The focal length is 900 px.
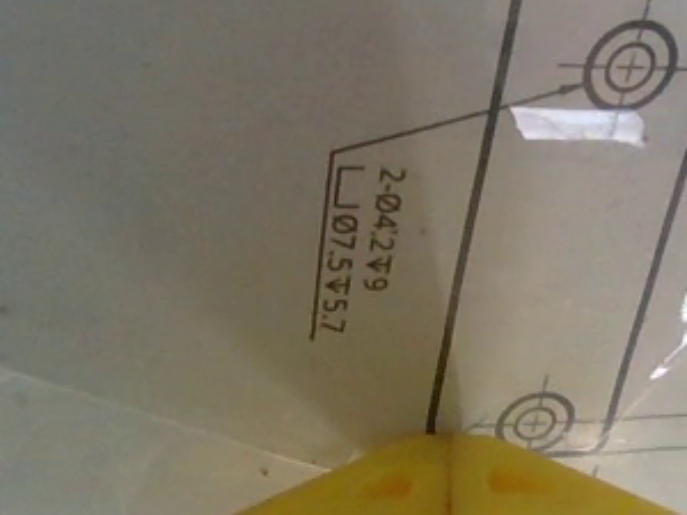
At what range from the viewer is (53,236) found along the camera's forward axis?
65 mm

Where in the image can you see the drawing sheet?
(161, 58)

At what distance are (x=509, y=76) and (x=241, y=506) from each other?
45 millimetres

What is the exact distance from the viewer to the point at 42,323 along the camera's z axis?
0.230 feet

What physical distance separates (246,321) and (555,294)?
0.026m

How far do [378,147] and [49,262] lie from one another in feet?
0.082

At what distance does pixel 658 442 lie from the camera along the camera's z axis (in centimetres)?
8.6

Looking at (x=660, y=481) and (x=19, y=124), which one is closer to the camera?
(x=19, y=124)

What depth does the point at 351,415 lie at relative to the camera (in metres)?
0.079

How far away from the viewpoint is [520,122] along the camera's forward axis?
0.066 m

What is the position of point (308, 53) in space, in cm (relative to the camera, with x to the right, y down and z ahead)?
(-0.2, -1.4, 6.0)

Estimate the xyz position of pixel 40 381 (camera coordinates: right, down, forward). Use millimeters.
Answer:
(-23, 9, 73)

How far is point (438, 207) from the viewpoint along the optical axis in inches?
2.77

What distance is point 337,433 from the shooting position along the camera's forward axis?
80 mm

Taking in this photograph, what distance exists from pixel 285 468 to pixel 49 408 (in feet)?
0.066

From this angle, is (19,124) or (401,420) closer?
(19,124)

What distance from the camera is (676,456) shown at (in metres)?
0.088
